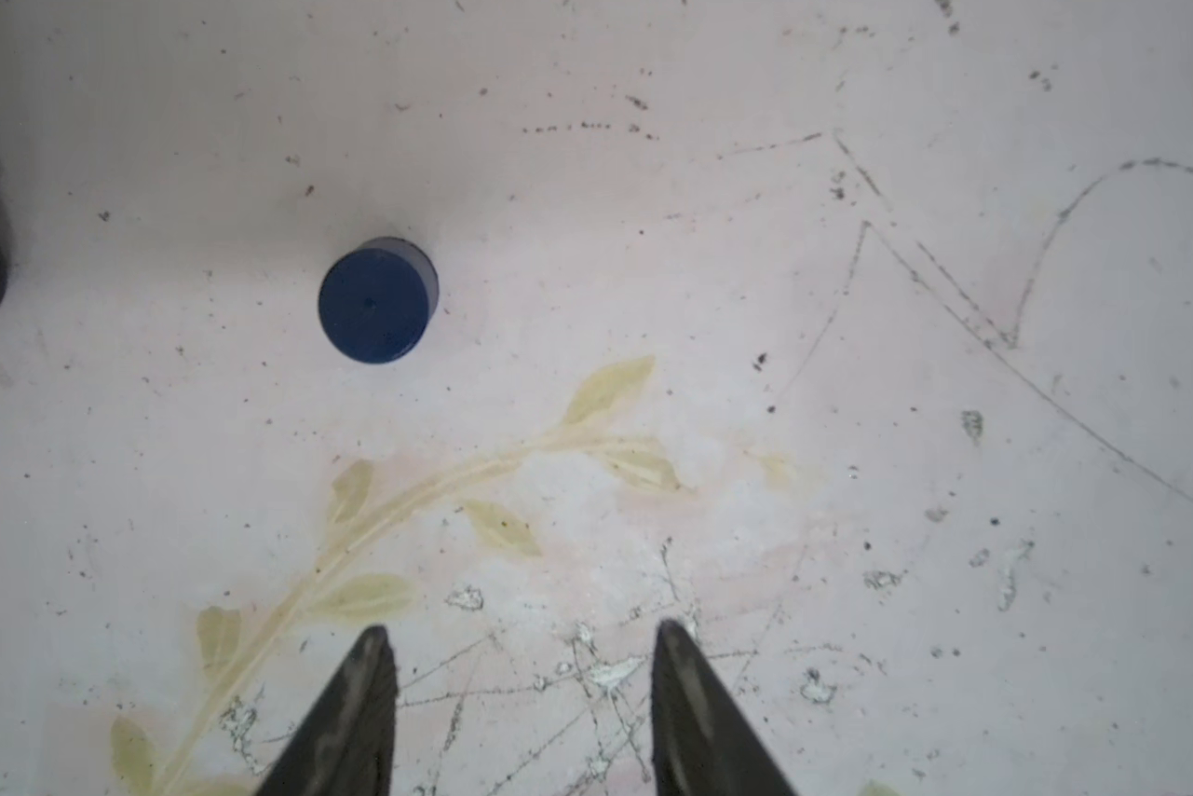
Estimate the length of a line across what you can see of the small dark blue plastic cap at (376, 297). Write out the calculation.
True span ≈ 2.4 cm
Endpoints: (327, 273), (427, 323)
Span in pixels = √((427 - 327)² + (323 - 273)²) = 112 px
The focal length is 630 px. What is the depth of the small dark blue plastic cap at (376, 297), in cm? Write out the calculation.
Distance = focal length · true span / span in pixels = 630 · 2.4 / 112 = 13.5 cm
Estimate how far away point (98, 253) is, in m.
0.158
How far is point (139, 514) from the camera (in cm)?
17.1
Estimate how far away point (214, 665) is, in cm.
18.0
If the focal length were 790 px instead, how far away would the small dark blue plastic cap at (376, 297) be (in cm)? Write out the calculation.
Distance = focal length · true span / span in pixels = 790 · 2.4 / 112 = 16.9 cm
